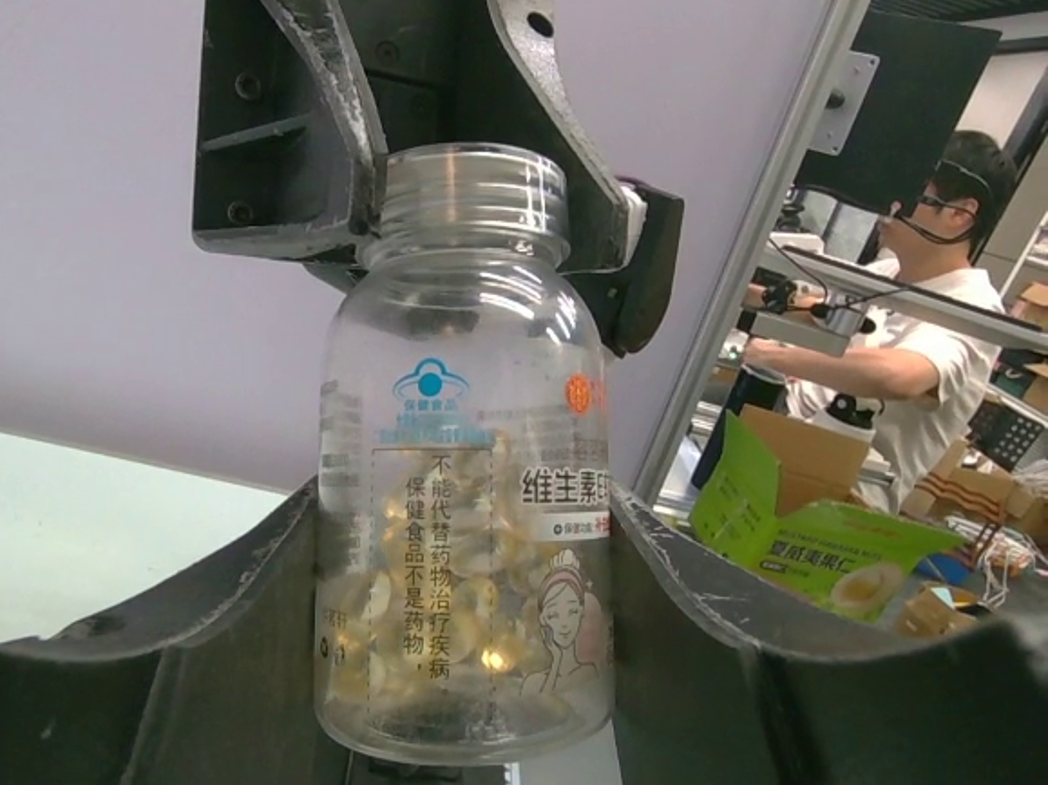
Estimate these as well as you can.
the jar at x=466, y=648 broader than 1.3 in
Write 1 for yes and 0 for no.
1

